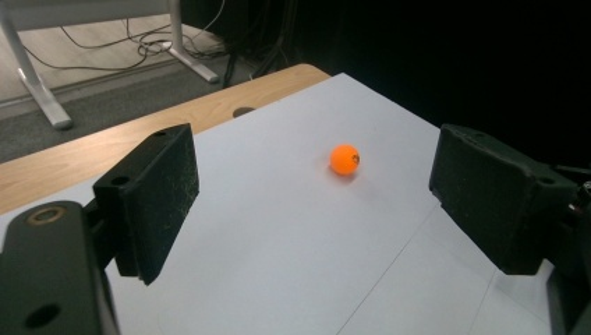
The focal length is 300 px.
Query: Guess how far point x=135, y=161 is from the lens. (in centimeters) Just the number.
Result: 8
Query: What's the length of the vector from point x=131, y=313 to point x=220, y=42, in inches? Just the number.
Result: 87
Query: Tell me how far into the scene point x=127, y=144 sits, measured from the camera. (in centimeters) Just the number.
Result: 42
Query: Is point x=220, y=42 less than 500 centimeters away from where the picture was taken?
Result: yes
